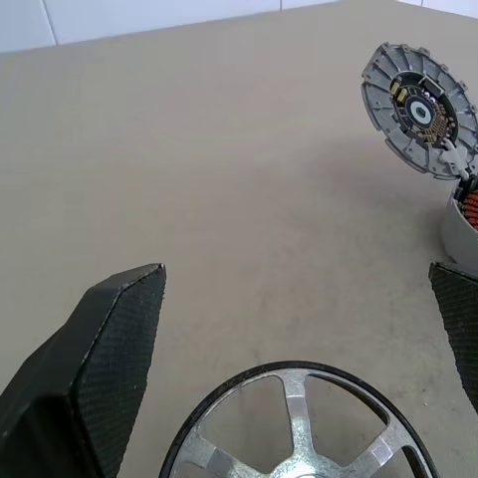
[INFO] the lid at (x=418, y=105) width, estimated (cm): 5.1
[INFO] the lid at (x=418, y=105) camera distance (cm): 22.6
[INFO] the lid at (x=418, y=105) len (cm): 8.6
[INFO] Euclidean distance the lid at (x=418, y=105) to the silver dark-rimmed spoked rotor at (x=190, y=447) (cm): 21.2
